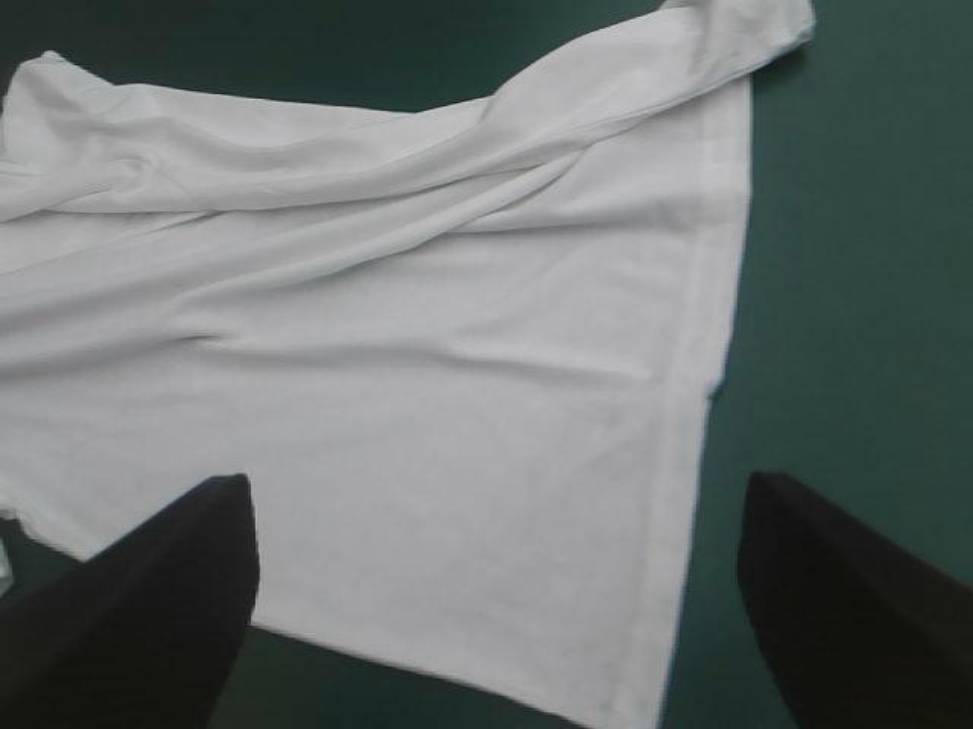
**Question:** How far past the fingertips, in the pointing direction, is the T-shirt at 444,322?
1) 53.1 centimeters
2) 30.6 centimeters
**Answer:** 2

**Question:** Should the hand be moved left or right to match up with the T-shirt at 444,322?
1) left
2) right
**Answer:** 1

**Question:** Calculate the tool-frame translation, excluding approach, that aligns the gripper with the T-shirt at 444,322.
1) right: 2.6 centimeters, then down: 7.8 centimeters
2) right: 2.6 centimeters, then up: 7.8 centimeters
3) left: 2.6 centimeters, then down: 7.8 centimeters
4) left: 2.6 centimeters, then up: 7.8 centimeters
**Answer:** 3

